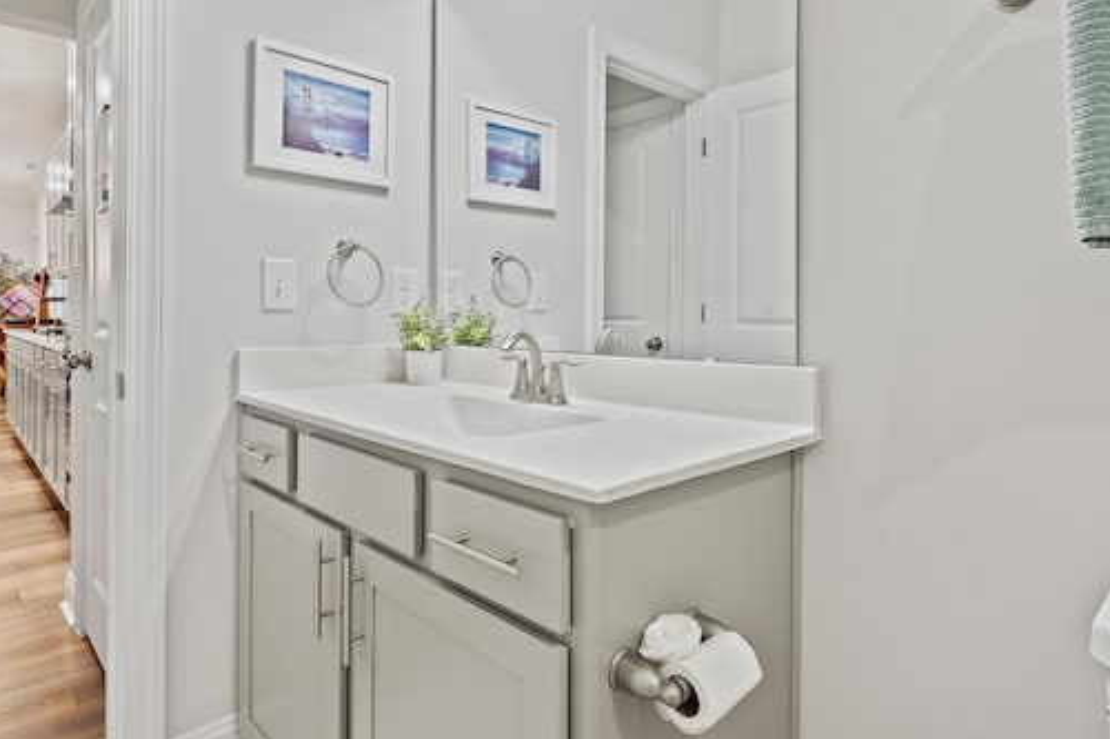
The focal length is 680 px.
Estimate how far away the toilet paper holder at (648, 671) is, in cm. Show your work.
Edge pixels: (691, 609), (646, 701)
Physical span ≈ 11.9 cm
Apparent span = √((691 - 646)² + (701 - 609)²) = 102 px
Depth = focal length × physical span / apparent span = 680 × 11.9 / 102 = 79.3 cm
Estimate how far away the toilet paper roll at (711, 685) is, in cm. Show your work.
Edge pixels: (665, 719), (748, 641)
Physical span ≈ 13.3 cm
Apparent span = √((748 - 665)² + (719 - 641)²) = 114 px
Depth = focal length × physical span / apparent span = 680 × 13.3 / 114 = 79.3 cm
